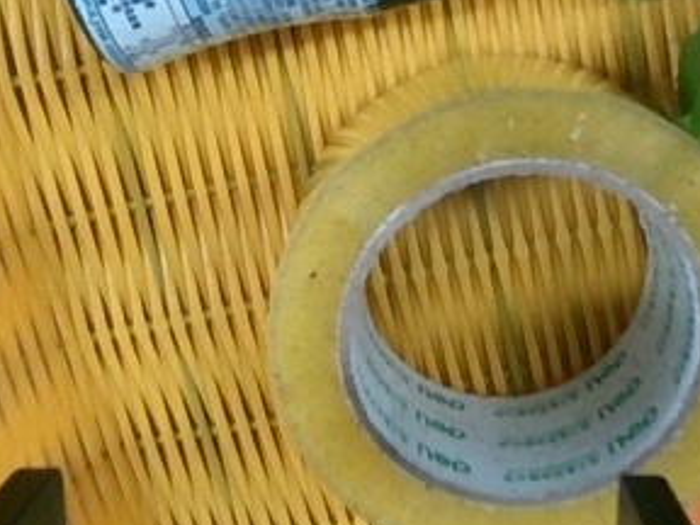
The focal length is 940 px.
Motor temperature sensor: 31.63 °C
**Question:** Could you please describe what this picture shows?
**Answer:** A large roll of tape lies on a yellow woven surface, with part of a blue and white printed object at the top, a bit of green at the right edge, and dark gripper tips in the bottom corners.

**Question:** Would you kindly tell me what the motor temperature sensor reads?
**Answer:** The motor temperature sensor reads 31.63 °C.

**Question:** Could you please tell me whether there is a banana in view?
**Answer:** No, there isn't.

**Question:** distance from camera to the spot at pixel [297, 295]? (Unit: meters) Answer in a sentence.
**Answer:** Relative to the camera, the spot at pixel [297, 295] sits at a depth of 0.202m.

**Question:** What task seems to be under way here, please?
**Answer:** Possibly picking up an item.

